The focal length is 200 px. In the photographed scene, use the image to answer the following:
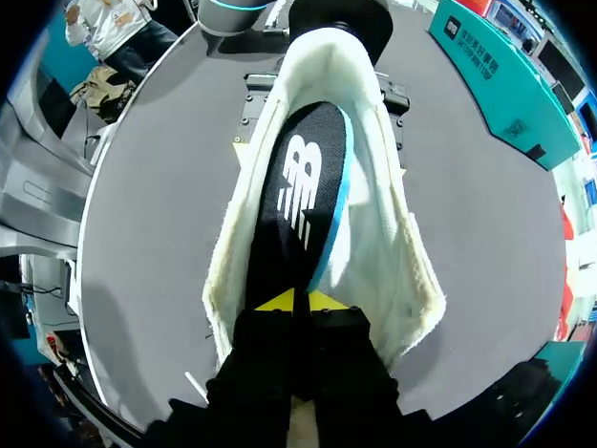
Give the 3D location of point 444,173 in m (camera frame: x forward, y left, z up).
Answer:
(0.173, -0.159, 0.053)

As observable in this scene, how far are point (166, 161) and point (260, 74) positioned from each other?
145 mm

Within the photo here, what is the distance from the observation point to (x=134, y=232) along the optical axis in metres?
0.174

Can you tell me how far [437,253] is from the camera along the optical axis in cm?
15.8

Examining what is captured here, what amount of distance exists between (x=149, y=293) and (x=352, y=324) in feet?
0.653

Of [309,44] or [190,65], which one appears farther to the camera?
[190,65]

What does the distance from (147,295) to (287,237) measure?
0.175m

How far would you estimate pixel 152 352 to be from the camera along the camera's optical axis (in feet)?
0.479

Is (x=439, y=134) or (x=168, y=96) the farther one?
(x=168, y=96)

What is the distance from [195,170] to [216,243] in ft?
0.265

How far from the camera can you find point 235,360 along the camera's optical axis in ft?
0.204

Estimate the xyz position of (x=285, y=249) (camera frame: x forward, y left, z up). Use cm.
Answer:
(11.1, 0.7, -1.4)

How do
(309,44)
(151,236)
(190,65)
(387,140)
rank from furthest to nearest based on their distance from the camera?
(190,65)
(151,236)
(387,140)
(309,44)

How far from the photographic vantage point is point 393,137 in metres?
0.081

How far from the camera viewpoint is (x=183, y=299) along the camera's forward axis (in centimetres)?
15.9

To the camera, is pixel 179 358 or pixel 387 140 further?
pixel 179 358

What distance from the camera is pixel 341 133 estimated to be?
0.313ft

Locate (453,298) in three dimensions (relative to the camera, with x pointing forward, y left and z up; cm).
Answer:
(14.8, -15.3, -7.6)

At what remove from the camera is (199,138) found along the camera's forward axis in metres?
0.192

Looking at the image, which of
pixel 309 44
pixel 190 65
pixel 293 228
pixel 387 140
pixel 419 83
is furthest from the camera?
pixel 190 65

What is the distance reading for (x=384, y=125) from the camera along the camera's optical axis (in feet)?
0.262

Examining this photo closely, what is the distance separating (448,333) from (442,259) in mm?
81

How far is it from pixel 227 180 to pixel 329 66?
0.453ft
